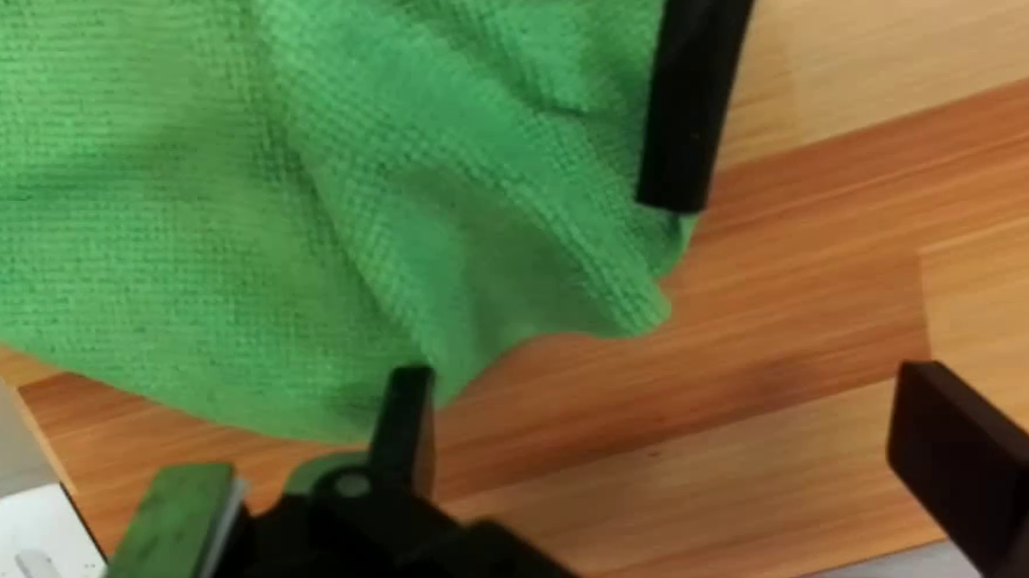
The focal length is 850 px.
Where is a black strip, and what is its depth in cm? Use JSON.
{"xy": [696, 89], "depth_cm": 15.1}
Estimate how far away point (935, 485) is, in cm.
14.6
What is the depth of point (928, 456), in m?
0.148
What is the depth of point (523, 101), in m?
0.157
